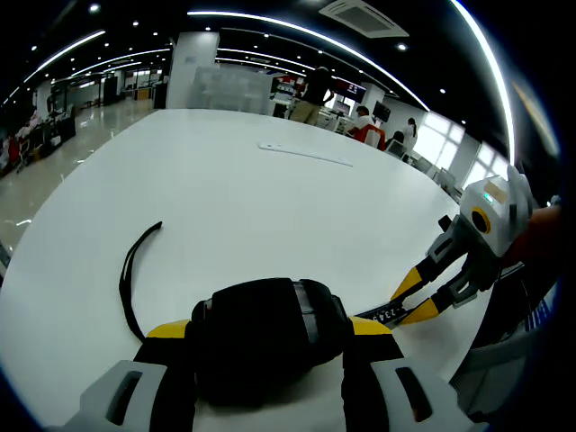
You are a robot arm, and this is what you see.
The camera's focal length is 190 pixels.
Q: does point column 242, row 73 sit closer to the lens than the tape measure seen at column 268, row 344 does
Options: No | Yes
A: No
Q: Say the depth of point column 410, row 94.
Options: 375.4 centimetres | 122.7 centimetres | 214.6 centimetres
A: 375.4 centimetres
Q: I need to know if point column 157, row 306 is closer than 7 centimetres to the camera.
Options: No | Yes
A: No
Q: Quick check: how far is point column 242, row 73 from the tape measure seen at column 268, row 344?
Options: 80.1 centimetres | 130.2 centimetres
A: 130.2 centimetres
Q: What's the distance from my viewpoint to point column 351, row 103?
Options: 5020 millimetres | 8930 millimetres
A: 5020 millimetres
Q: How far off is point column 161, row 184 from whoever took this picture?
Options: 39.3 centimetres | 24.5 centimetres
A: 24.5 centimetres
